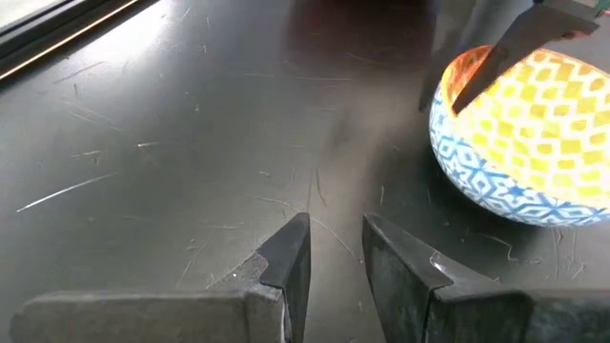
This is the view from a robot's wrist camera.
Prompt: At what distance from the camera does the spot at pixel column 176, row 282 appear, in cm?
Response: 16.9 cm.

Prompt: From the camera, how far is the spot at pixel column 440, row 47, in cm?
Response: 33.2 cm.

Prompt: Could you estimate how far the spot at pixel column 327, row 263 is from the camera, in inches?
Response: 7.2 in.

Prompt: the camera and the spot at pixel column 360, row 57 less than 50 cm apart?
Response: Yes.

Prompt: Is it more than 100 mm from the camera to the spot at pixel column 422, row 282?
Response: No.

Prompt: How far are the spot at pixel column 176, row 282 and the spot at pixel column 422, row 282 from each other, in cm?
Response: 14.9 cm.

